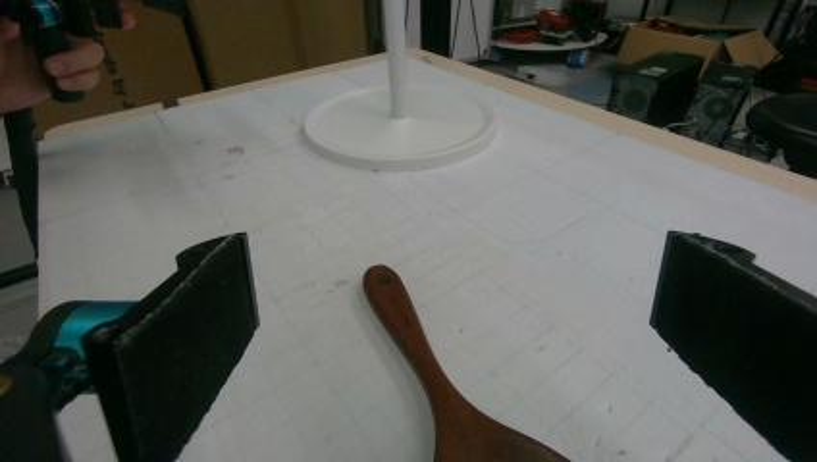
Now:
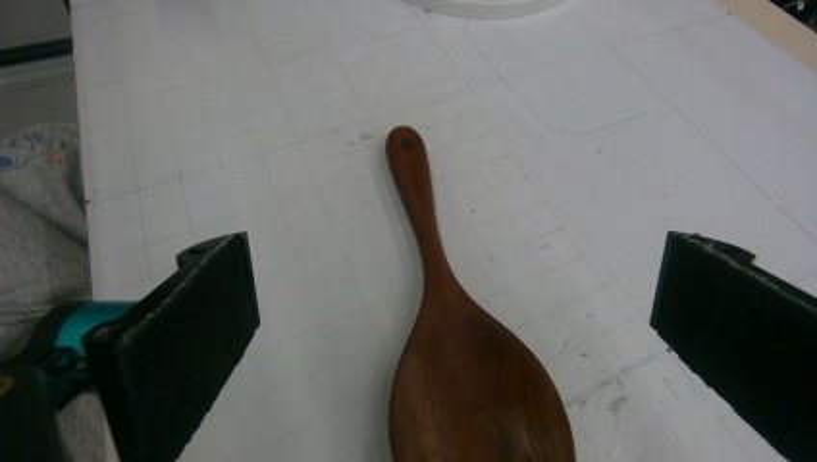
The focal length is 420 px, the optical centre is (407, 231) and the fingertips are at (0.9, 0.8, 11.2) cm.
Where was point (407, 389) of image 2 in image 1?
out of view
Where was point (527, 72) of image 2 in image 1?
[474, 202]
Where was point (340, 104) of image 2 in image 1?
[311, 259]
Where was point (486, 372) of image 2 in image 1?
out of view
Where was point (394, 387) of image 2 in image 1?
out of view
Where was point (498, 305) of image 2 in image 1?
[515, 418]
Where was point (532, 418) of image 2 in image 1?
out of view
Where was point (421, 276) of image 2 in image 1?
[428, 405]
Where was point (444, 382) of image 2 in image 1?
out of view
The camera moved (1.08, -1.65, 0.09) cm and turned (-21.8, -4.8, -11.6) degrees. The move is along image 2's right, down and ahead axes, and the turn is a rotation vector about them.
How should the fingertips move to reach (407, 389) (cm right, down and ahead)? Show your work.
Match in image 1: out of view, so can't triangulate
Estimated depth ≈ 17.4 cm
Right of the camera = (x - centre x) * depth / focal length = (407 - 407) * 17.4 / 420 = 0.0 cm
Down from the camera = (y - centre y) * depth / focal length = (389 - 231) * 17.4 / 420 = 6.5 cm
From the fingertips = (right, down, depth) - fingertips = (0.0, 6.5, 17.4) - (0.9, 0.8, 11.2) = (-0.9, 5.7, 6.2) cm
Between the fingers? no
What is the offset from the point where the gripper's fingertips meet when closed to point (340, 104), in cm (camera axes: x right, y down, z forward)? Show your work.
Match in image 1: (311, 259)
Lens distortion: small
With the camera's turn undone = (311, 259) rotated by (21.8, 4.8, 11.6) degrees = (356, 79)
Disparity in y = 79 - 104 = -25 px
Pixels from centre = 79 - 231 = -152 px
Depth = (focal length * move down - pixels from centre * move ahead) / disparity = (420 * (-1.65) - (-152) * 0.09) / (-25) = (-693 - (-13.68)) / (-25) = -679.32 / (-25) = 27.2 cm
Right of the camera = (x - centre x) * depth / focal length = (340 - 407) * 27.2 / 420 = -4.3 cm
Down from the camera = (y - centre y) * depth / focal length = (104 - 231) * 27.2 / 420 = -8.2 cm
From the fingertips = (right, down, depth) - fingertips = (-4.3, -8.2, 27.2) - (0.9, 0.8, 11.2) = (-5.2, -9.0, 16.0) cm
Between the fingers? no
